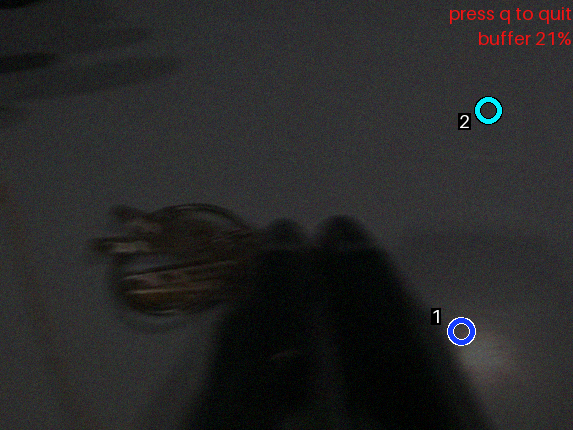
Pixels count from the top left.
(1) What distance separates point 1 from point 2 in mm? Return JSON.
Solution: {"estimate_mm": 105}
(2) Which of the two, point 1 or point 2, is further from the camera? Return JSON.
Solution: {"estimate": "point 2"}
